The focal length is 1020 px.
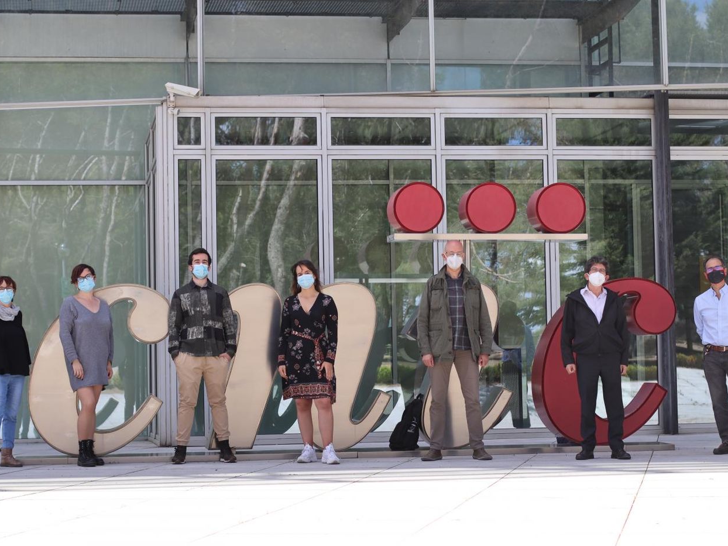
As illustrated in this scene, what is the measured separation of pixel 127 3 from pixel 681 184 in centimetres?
635

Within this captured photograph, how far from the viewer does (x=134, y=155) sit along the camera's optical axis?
11551mm

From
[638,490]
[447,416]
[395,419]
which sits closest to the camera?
[638,490]

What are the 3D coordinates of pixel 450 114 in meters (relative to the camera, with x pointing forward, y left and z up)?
(10.83, -0.92, 1.68)

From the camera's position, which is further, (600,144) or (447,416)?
(600,144)

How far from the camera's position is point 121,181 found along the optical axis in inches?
454

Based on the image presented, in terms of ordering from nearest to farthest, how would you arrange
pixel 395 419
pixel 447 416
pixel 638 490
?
pixel 638 490 < pixel 447 416 < pixel 395 419

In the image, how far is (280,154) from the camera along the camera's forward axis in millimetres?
10549

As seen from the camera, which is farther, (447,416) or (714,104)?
(714,104)

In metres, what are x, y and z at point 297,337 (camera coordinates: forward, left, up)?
(8.54, 0.55, -0.54)

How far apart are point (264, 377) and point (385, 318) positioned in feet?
6.45

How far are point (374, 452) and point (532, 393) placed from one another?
1.58 m

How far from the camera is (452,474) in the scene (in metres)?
7.38

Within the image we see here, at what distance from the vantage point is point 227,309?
867cm

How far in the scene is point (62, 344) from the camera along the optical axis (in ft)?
28.2

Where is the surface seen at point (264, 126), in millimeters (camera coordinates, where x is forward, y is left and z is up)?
(10579, 1032, 1514)

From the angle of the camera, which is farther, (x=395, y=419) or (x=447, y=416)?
(x=395, y=419)

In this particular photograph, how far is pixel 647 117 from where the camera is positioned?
1119 cm

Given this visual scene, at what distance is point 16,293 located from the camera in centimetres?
1139

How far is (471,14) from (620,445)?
16.4 feet

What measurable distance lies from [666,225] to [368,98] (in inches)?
136

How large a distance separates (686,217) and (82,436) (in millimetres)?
6777

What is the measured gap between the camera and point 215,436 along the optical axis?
8.77 meters
